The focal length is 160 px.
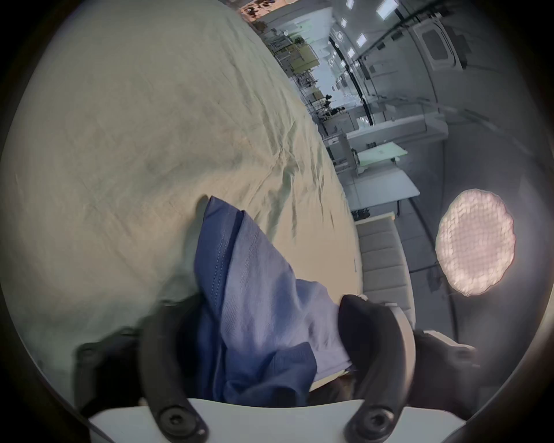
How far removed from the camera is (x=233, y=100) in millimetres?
218

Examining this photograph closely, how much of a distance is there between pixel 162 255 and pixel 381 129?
22.231 feet

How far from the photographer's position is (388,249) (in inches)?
40.11

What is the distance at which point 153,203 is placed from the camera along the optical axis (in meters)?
0.098

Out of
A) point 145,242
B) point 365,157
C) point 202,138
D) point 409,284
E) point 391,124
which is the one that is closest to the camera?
point 145,242

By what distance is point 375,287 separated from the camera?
0.901m

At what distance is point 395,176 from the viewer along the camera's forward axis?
2.902 metres

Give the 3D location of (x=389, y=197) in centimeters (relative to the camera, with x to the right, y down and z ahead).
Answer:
(209.5, -46.4, 259.2)

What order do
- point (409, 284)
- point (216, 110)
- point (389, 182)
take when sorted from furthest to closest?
point (389, 182) → point (409, 284) → point (216, 110)

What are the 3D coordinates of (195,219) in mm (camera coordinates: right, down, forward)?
(-69, -2, 129)

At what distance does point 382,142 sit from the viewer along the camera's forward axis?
4.811 m

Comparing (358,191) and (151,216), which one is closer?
(151,216)

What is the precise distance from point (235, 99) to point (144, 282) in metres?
0.285

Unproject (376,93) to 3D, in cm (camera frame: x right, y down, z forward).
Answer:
(424.4, -552.0, 472.3)

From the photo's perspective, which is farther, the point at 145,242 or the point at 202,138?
the point at 202,138

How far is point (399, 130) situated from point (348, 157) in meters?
3.791

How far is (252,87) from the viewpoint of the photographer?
0.293 m

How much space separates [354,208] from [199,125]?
10.384ft

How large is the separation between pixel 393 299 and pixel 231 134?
1144mm

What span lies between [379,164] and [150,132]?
15.576 feet

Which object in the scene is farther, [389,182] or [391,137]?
[391,137]

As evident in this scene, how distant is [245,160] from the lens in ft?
0.690

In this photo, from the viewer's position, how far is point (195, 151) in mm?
142
